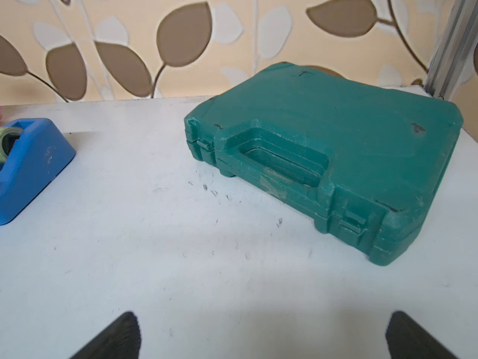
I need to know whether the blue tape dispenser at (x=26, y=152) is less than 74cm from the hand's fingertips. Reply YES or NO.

YES.

